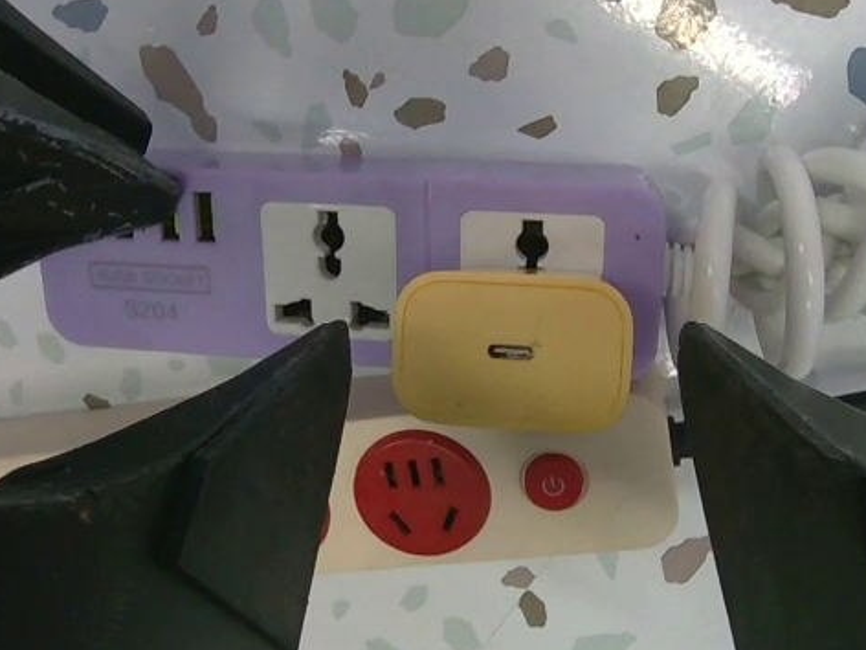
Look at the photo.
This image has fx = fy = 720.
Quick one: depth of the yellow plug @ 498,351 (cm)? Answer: 12.9 cm.
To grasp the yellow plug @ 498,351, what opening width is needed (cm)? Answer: 2.8 cm.
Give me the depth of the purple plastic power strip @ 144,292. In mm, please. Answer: 183 mm.
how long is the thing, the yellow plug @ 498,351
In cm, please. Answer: 4.2 cm.
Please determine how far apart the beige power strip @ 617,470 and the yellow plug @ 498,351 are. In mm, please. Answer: 73 mm.
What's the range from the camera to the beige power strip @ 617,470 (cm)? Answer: 18.4 cm.
